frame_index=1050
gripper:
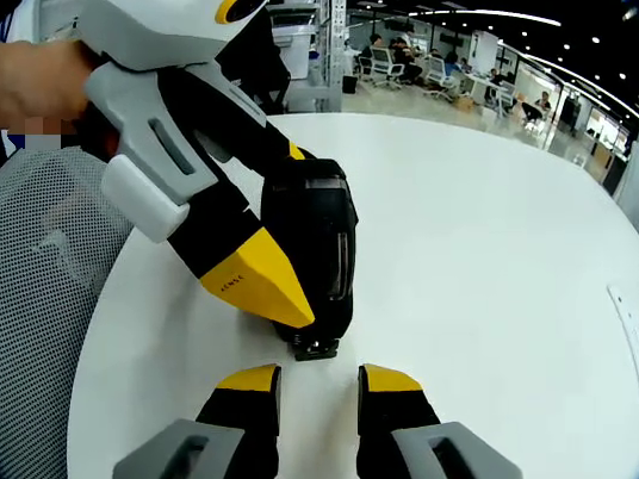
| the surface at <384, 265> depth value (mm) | 189 |
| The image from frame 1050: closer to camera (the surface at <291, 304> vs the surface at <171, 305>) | surface at <291, 304> |
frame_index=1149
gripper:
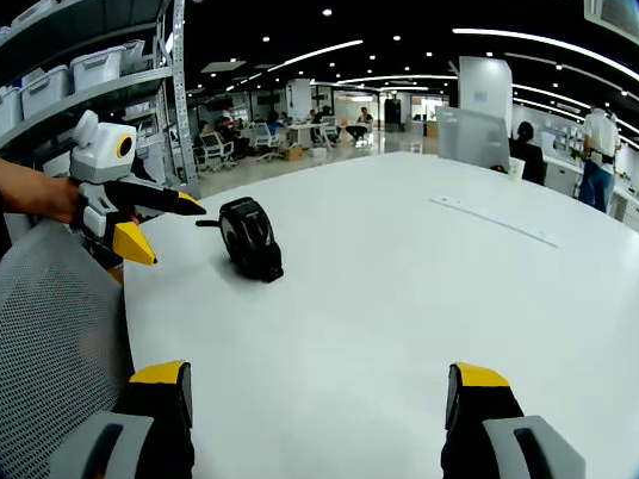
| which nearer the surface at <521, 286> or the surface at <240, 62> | surface at <521, 286> |
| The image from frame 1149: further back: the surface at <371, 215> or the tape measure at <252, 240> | surface at <371, 215> |
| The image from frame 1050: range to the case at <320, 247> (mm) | 107 |
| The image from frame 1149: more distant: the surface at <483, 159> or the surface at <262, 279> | surface at <483, 159> |
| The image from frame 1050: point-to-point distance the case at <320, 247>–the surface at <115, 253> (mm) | 237 |
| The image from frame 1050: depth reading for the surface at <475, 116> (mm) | 3143 |
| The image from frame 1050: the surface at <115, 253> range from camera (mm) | 203 |
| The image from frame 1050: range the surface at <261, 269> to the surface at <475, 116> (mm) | 4436 |
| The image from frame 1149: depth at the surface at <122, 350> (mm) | 207 |
